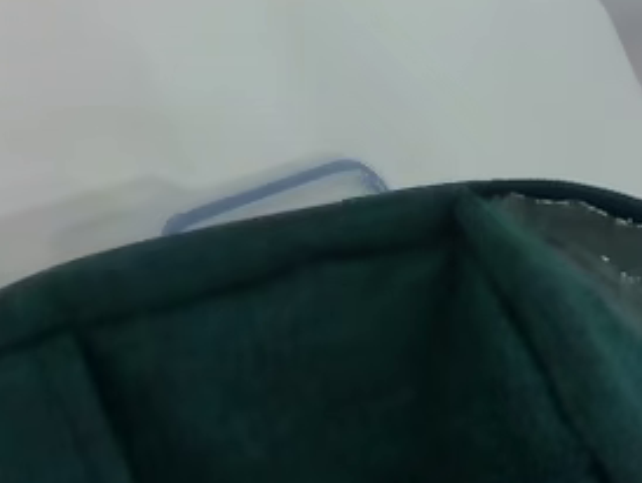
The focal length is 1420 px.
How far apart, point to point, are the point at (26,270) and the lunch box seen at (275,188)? 13.2 centimeters
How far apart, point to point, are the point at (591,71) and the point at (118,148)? 41.3 centimeters
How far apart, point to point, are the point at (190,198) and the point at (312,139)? 8.7 centimeters
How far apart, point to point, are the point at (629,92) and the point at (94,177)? 47.0 centimeters
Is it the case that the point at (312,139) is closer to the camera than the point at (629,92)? yep
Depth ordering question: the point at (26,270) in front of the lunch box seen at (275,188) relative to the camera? yep
